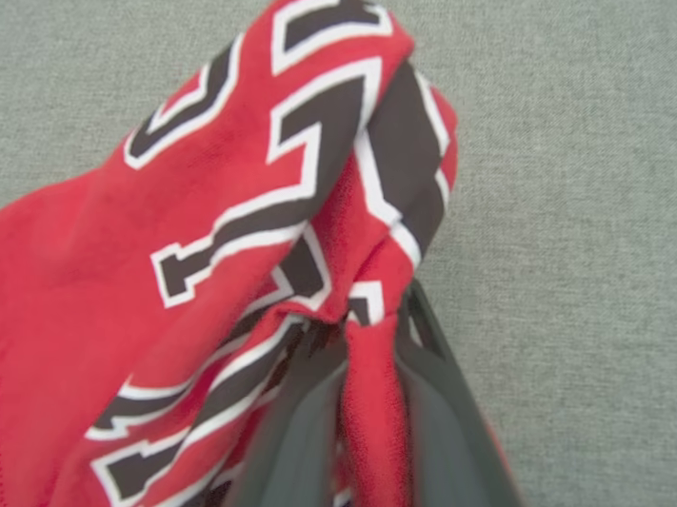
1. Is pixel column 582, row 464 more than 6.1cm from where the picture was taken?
Yes.
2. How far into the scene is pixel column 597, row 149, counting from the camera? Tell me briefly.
16.7cm.
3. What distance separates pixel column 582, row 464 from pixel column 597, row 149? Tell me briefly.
About 10.7cm, straight-line.
